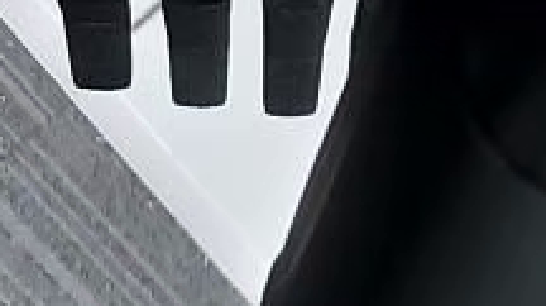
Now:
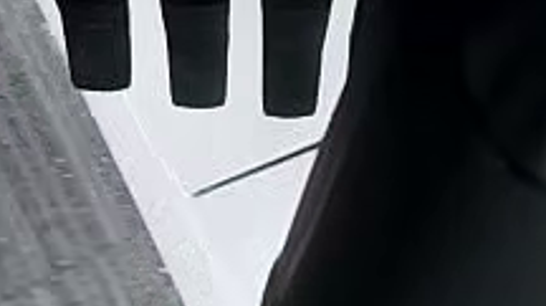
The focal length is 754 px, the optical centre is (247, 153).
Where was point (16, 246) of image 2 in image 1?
out of view
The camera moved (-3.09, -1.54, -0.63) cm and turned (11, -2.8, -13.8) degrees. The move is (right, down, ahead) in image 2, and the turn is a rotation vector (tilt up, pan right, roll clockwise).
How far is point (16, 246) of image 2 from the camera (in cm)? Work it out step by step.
Same point in image 1: out of view, so can't triangulate
Depth by eye ≈ 59.7 cm
